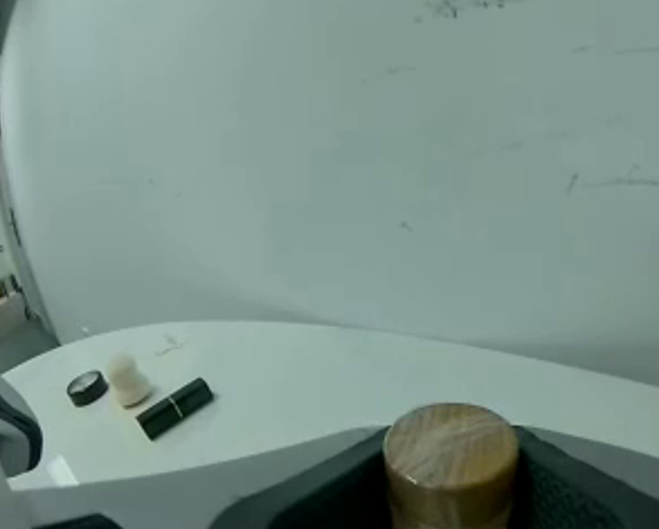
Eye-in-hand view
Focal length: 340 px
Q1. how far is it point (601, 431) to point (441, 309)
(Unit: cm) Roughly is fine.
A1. 18

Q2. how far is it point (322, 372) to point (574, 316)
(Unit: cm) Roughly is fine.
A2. 25

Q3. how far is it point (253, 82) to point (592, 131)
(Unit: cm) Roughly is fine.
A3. 36

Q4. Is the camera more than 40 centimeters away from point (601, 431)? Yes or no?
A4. No

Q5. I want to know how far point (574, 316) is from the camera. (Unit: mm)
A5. 236

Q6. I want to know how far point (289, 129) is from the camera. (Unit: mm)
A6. 375

